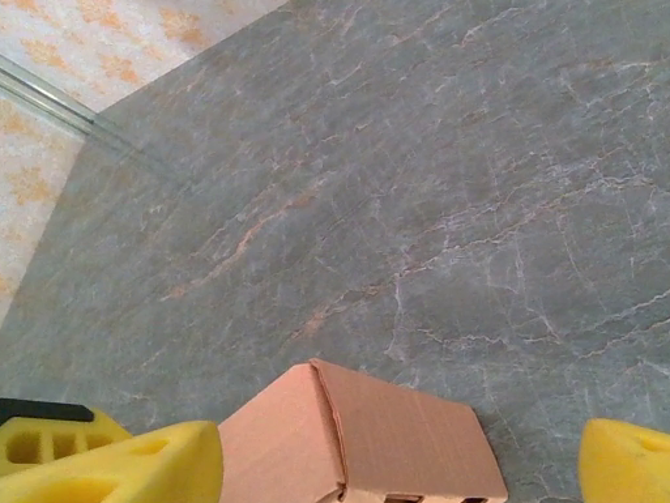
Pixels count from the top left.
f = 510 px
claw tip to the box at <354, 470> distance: 4.7 centimetres
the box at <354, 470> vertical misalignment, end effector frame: down 3.8 centimetres
